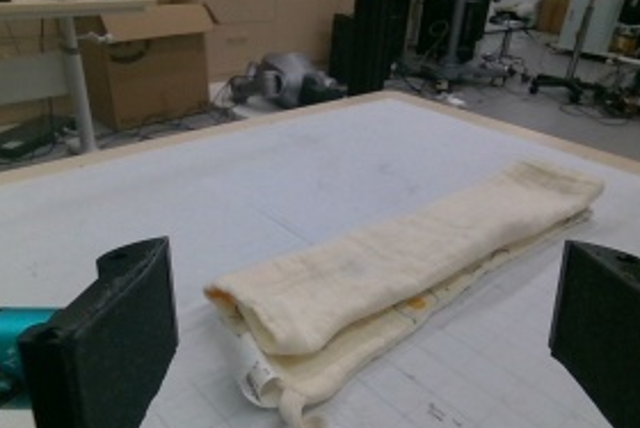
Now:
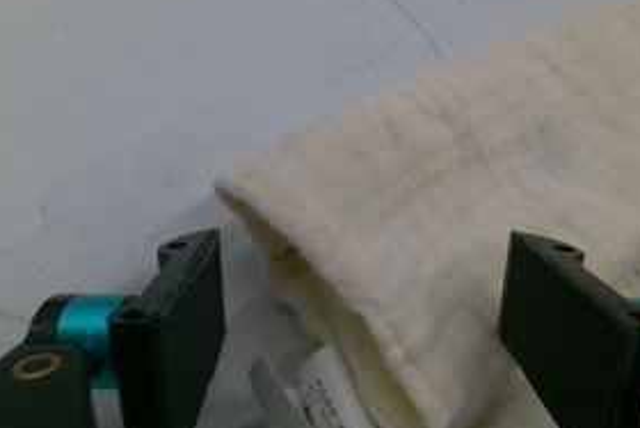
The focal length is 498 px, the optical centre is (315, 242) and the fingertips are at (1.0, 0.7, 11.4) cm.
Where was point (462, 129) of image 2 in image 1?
[311, 265]
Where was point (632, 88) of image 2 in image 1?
[393, 244]
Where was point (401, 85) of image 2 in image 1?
[283, 252]
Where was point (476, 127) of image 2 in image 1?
[318, 264]
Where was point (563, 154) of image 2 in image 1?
[360, 270]
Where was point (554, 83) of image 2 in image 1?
[357, 246]
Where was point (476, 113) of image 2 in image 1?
[318, 259]
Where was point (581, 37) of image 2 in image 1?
[372, 229]
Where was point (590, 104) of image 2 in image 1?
[374, 252]
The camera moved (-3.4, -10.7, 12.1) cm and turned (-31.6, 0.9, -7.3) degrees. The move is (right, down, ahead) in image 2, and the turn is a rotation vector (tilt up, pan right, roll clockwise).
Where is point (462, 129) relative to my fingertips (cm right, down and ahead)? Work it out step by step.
Same point in image 1: (311, 265)
Lens distortion: small
Corrected for the turn = (311, 265) rotated by (31.6, -0.9, 7.3) degrees = (318, -34)
Disparity in y = -34 - 129 = -163 px
Pixels from centre = -34 - 242 = -276 px
Depth = (focal length * move down - pixels from centre * move ahead) / disparity = (498 * (-10.7) - (-276) * 12.1) / (-163) = (-5328.6 - (-3339.6)) / (-163) = -1989 / (-163) = 12.2 cm
Right of the camera = (x - centre x) * depth / focal length = (462 - 315) * 12.2 / 498 = 3.6 cm
Down from the camera = (y - centre y) * depth / focal length = (129 - 242) * 12.2 / 498 = -2.8 cm
Offset = (right, down, depth) - fingertips = (3.6, -2.8, 12.2) - (1.0, 0.7, 11.4) = (2.6, -3.5, 0.8) cm
Would the fingertips close on that exact spot? no
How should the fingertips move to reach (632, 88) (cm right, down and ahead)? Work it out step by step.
Same point in image 1: (393, 244)
Lens distortion: small
Corrected for the turn = (393, 244) rotated by (31.6, -0.9, 7.3) degrees = (416, -48)
Disparity in x = 416 - 632 = -216 px
Pixels from centre = 416 - 315 = 101 px
Depth = (focal length * move right - pixels from centre * move ahead) / disparity = (498 * (-3.4) - 101 * 12.1) / (-216) = (-1693.2 - 1222.1) / (-216) = -2915.3 / (-216) = 13.5 cm
Right of the camera = (x - centre x) * depth / focal length = (632 - 315) * 13.5 / 498 = 8.6 cm
Down from the camera = (y - centre y) * depth / focal length = (88 - 242) * 13.5 / 498 = -4.2 cm
Offset = (right, down, depth) - fingertips = (8.6, -4.2, 13.5) - (1.0, 0.7, 11.4) = (7.6, -4.9, 2.1) cm
Would the fingertips close on that exact spot? no
